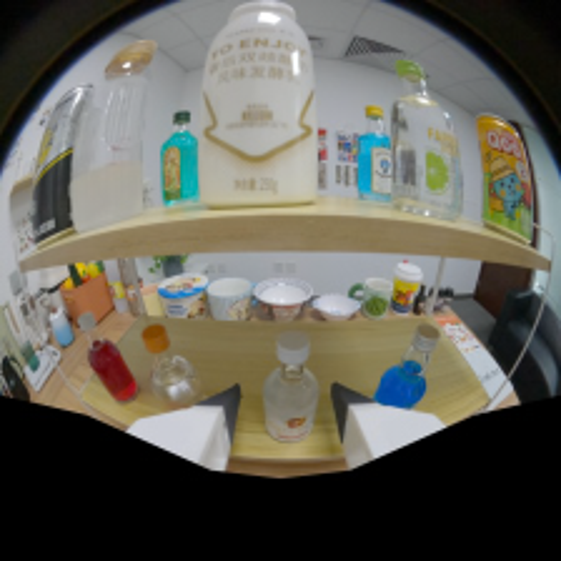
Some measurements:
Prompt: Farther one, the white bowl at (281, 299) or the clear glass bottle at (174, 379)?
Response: white bowl

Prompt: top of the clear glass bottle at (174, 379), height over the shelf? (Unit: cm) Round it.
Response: 10

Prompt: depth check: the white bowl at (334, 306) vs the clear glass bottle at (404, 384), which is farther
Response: white bowl

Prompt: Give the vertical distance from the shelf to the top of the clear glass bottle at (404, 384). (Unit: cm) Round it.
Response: 10

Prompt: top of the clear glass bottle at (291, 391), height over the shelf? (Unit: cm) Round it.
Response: 10

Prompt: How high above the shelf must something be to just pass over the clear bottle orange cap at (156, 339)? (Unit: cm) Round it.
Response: 10

